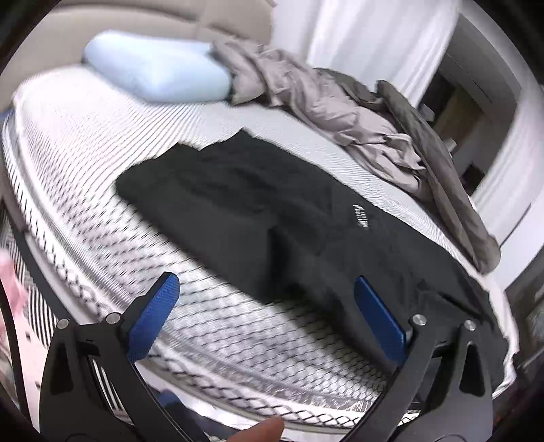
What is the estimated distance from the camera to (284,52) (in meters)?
0.739

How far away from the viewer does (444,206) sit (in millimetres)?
634

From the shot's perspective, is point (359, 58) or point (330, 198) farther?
point (359, 58)

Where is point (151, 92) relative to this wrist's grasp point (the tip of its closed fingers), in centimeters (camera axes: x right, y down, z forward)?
(-23.8, -28.9, 20.0)

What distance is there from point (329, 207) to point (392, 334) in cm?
24.3

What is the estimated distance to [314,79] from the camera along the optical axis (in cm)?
79.1

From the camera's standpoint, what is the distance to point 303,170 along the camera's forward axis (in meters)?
0.344

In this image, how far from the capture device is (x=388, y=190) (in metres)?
0.630

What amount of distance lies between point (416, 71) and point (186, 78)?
1904 mm

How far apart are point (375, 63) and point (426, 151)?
137.6cm

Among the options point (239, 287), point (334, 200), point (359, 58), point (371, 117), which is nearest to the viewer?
point (239, 287)

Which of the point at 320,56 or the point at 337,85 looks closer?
the point at 337,85

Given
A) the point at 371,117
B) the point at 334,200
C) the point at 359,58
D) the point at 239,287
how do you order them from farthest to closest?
1. the point at 359,58
2. the point at 371,117
3. the point at 334,200
4. the point at 239,287

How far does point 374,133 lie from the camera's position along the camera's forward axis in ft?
2.168

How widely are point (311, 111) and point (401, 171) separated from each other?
0.421 m

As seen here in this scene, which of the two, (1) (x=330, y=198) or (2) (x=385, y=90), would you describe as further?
(2) (x=385, y=90)

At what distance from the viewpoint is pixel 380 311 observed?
0.255 ft

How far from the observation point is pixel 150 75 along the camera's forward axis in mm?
323

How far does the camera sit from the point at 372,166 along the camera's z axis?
688mm

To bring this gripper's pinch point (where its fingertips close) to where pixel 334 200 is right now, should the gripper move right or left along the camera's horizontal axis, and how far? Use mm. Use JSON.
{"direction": "right", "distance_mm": 105}

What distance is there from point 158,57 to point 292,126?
0.481 m

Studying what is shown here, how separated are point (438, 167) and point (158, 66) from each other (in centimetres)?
98.1

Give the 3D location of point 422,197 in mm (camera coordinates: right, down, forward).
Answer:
(678, -78, 731)

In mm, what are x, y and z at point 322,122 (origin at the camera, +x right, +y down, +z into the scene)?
(206, -344, 701)

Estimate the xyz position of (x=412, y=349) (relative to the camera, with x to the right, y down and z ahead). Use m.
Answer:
(0.053, 0.049, 0.050)

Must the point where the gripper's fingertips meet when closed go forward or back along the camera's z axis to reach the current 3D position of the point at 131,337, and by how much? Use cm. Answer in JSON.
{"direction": "back", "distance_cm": 7.4}

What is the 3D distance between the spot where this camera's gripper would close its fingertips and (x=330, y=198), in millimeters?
218
